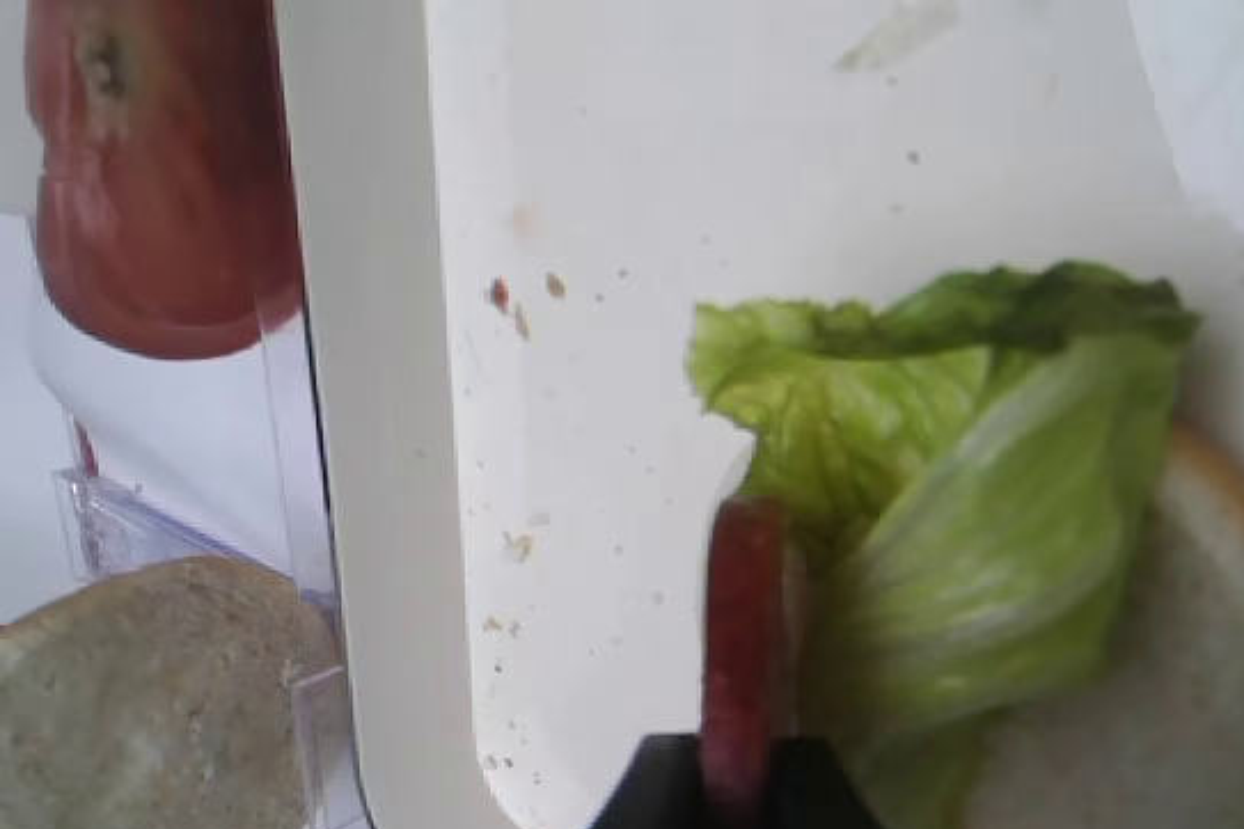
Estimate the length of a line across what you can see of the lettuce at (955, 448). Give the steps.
Physical span ≈ 4.4 cm
Edges: (934, 283), (989, 707)
Span in the image = √((989 - 934)² + (707 - 283)²) = 428 px
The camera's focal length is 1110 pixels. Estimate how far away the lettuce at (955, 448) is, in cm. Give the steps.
Distance = focal length · physical span / span in the image = 1110 · 4.4 / 428 = 11.4 cm
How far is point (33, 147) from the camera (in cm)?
19.8
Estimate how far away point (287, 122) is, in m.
0.192
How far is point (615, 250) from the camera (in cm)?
18.4
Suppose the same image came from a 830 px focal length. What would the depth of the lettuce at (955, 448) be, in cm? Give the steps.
Distance = focal length · physical span / span in the image = 830 · 4.4 / 428 = 8.5 cm
